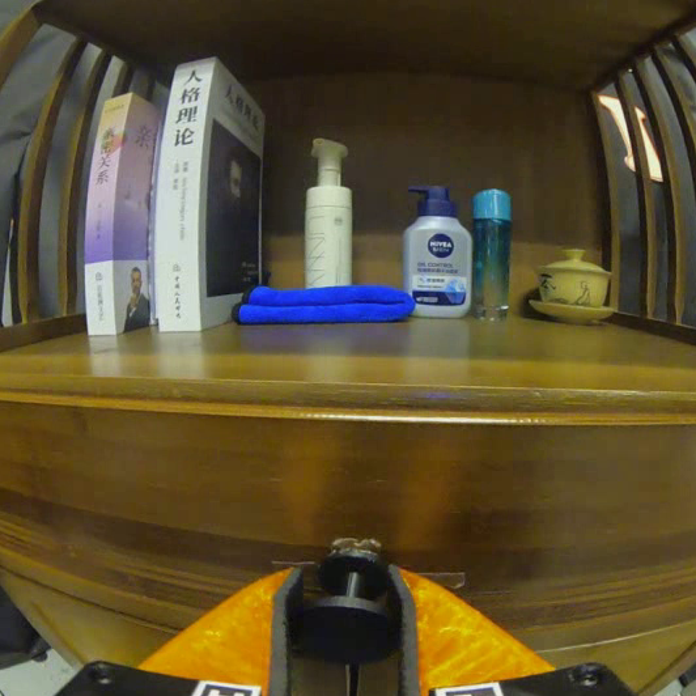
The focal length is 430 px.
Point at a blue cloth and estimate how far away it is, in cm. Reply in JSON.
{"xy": [330, 293], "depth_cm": 32.1}
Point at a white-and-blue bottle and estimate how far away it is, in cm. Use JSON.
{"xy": [435, 238], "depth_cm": 34.1}
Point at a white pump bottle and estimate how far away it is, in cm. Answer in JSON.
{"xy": [325, 199], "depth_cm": 34.8}
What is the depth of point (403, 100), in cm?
39.2
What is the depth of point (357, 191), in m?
0.436
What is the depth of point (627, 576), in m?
0.149
